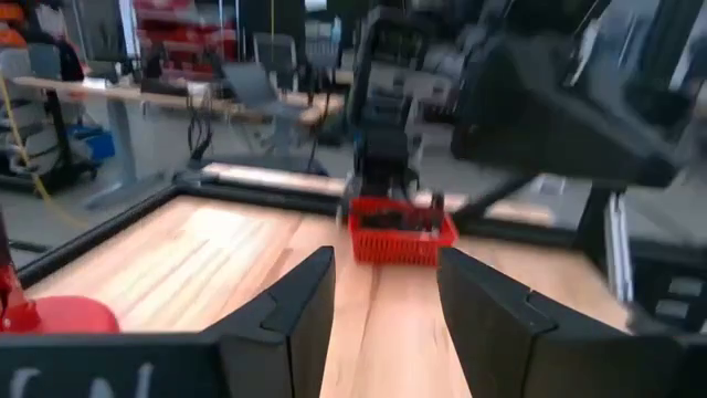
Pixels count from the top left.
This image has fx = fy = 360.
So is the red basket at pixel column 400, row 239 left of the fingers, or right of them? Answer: Right, judging by the image.
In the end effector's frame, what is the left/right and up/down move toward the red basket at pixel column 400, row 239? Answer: It's 1.9 in right and 6.3 in down.
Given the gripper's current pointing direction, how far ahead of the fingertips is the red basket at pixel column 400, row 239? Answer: 13.8 in ahead.
